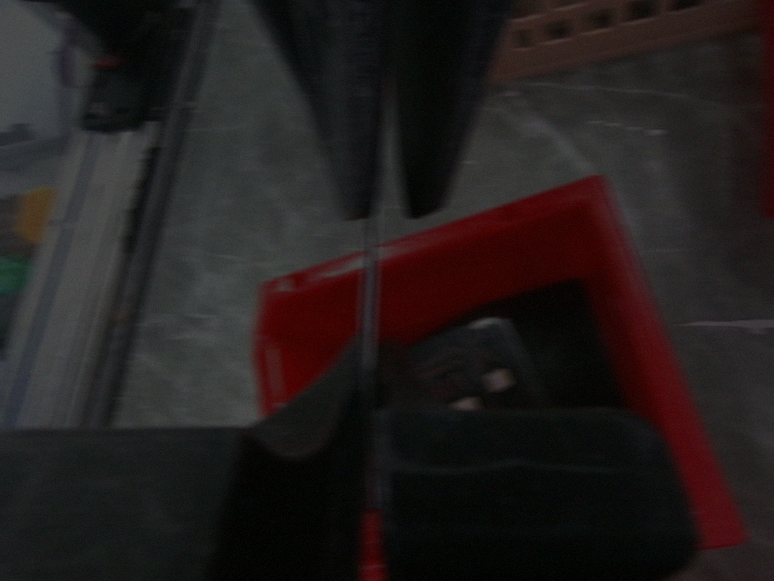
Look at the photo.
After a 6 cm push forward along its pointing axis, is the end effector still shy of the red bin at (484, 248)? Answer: no
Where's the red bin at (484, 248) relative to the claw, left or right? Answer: right
